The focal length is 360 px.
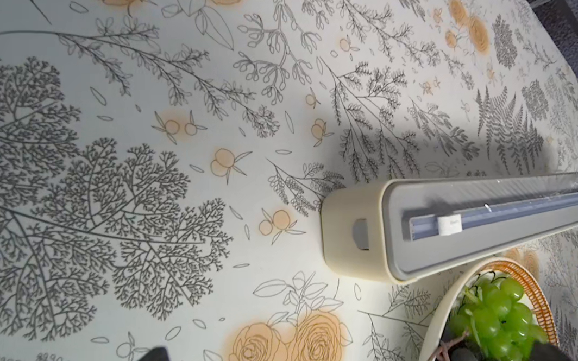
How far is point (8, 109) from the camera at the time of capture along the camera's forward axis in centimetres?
16.7

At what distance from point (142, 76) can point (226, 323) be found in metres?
0.125

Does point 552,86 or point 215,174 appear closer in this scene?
point 215,174

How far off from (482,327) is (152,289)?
218mm

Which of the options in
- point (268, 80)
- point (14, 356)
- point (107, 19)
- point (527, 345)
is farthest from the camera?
point (527, 345)

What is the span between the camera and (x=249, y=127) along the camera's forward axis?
0.721 ft

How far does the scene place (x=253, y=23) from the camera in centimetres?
22.6

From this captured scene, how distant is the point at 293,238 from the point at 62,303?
4.41 inches

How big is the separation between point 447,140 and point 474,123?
0.174 feet

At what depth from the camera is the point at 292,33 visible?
240mm

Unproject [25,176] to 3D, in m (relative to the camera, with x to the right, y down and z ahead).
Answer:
(-0.104, -0.003, 0.168)

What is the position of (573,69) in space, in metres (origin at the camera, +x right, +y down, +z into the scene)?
(0.492, -0.180, 0.552)

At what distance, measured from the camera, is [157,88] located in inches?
7.69

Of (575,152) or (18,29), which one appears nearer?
(18,29)

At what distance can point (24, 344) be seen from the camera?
0.164m

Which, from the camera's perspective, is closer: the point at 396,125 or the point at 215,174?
the point at 215,174

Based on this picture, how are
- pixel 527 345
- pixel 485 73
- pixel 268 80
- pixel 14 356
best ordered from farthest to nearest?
pixel 485 73, pixel 527 345, pixel 268 80, pixel 14 356

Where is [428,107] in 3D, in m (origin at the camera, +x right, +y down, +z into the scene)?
(0.126, -0.062, 0.310)

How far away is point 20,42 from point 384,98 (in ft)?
0.714

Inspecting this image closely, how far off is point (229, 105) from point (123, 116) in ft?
0.175

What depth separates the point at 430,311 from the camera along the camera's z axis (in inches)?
11.26

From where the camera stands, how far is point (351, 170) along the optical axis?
0.841 feet

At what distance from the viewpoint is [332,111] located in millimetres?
252
